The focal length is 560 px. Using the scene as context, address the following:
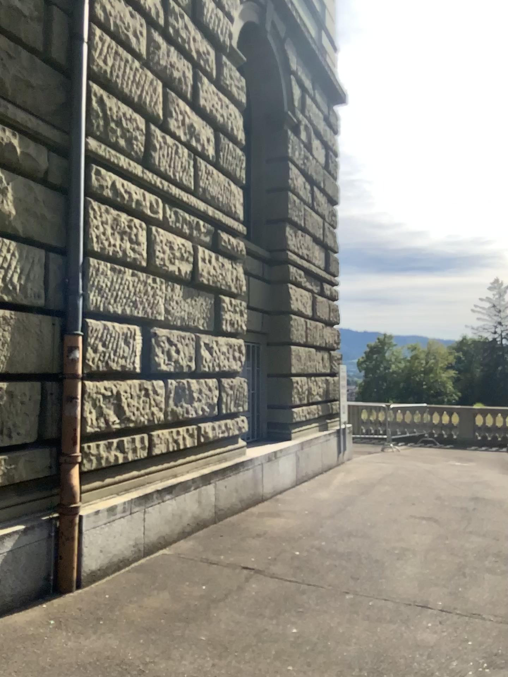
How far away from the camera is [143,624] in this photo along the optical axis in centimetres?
363

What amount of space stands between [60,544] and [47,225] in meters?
2.43

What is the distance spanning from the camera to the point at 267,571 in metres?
4.57

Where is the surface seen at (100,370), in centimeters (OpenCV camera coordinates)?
(-129, 33, 472)

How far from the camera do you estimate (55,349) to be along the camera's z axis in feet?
14.2

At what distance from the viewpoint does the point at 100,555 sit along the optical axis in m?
4.39

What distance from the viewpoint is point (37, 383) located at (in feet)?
13.7

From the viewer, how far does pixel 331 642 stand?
11.4 ft

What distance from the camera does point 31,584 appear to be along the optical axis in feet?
12.9

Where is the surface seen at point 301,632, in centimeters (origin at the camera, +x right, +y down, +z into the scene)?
(31, 194, 360)

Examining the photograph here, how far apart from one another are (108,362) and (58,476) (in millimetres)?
1049

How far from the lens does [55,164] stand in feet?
14.9

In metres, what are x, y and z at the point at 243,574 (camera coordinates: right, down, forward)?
(-0.08, 1.96, 4.51)

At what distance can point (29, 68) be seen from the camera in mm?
4293

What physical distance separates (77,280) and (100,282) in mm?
320
